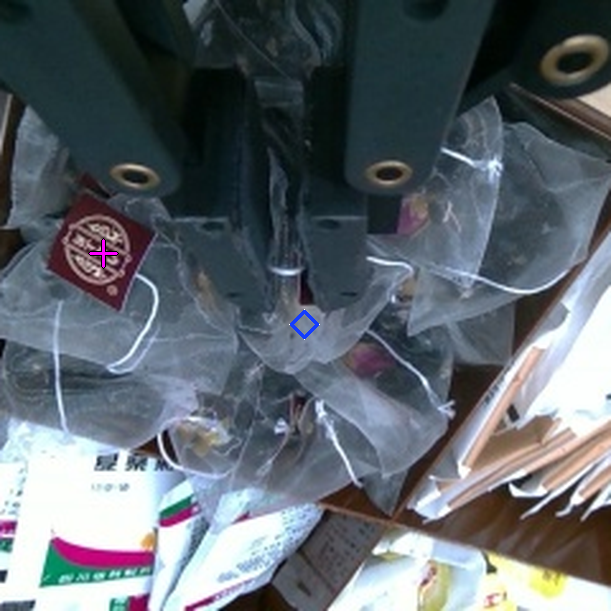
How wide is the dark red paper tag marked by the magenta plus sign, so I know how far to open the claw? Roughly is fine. 2 centimetres
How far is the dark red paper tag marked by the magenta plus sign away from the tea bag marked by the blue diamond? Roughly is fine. 5 centimetres
